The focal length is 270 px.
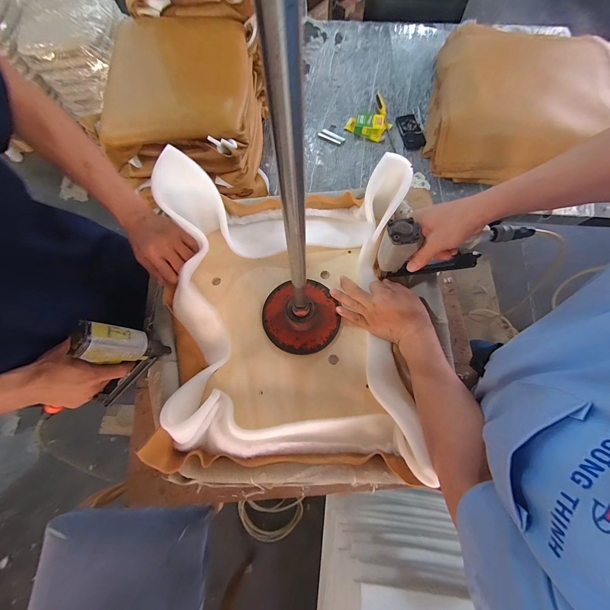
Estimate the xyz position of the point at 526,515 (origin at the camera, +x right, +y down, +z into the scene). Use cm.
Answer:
(15.0, 14.3, 18.5)

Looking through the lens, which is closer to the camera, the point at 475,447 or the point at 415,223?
the point at 475,447

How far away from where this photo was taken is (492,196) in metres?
0.37

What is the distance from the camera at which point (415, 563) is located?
629 mm

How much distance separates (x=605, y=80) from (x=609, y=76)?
0.03 meters

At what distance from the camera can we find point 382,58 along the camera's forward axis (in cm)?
124.6

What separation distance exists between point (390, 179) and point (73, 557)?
1.16 m

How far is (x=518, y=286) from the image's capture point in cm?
183.8

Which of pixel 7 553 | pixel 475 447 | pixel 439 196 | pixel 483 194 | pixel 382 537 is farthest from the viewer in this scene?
pixel 7 553

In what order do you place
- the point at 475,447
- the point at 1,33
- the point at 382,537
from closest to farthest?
the point at 475,447
the point at 382,537
the point at 1,33

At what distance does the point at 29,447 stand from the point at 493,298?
261.2cm

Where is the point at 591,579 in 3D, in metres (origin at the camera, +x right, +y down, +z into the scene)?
(0.142, 0.136, 0.135)

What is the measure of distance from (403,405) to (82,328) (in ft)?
1.54

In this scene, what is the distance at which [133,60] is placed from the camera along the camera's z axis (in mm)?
797

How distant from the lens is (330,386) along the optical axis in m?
0.49

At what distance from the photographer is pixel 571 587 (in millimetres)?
141

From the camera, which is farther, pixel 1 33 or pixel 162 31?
pixel 1 33

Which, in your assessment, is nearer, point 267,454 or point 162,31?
point 267,454

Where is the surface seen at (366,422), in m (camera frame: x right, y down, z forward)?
(0.102, 0.196, 0.456)

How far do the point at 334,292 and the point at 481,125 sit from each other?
917 mm

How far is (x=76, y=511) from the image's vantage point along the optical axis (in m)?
0.80

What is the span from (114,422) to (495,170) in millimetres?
1881

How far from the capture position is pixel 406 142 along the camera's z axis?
3.527 ft
